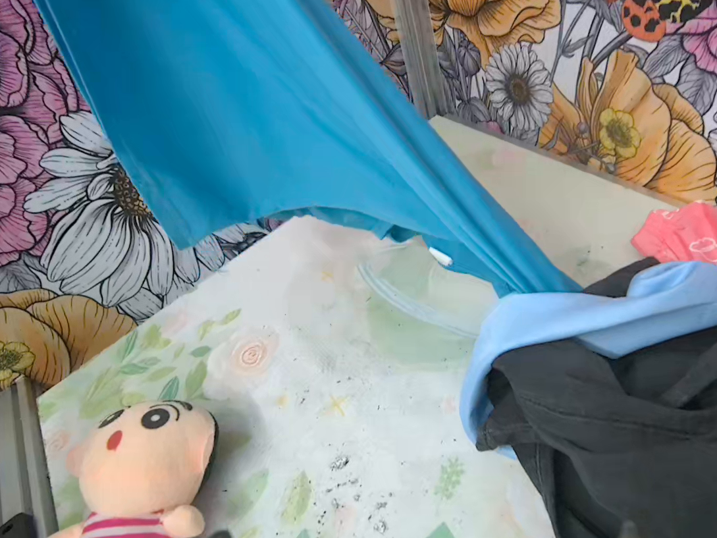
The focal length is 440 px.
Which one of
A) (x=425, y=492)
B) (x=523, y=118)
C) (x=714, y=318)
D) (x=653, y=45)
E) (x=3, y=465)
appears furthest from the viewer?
(x=523, y=118)

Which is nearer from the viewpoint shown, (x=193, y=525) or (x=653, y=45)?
(x=193, y=525)

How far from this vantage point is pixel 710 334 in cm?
24.3

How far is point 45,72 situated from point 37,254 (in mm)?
201

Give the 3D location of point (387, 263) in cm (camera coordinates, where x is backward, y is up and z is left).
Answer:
(-56.8, 0.4, -4.1)

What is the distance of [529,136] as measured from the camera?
0.668 meters

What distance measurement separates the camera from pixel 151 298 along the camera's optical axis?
0.707m

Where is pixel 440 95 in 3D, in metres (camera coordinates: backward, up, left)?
(-0.795, 0.287, -0.151)

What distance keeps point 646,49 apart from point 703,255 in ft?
0.728

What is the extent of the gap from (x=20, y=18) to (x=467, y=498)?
24.11 inches

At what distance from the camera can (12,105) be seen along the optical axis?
21.34 inches

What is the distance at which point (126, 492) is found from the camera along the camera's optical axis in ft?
1.250

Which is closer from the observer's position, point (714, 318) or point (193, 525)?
point (714, 318)

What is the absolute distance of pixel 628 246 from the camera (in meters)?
0.456

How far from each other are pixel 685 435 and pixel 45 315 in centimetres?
72.1

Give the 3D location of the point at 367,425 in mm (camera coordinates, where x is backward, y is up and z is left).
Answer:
(-426, -144, -11)

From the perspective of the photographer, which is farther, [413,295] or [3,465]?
[3,465]

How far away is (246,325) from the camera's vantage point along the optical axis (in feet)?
1.893

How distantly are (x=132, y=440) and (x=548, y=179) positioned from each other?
1.774 feet

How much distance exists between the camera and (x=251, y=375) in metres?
0.521

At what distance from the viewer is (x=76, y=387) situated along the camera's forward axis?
610 millimetres

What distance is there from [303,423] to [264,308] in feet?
0.587

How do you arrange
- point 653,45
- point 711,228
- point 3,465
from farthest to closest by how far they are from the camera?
point 3,465
point 653,45
point 711,228
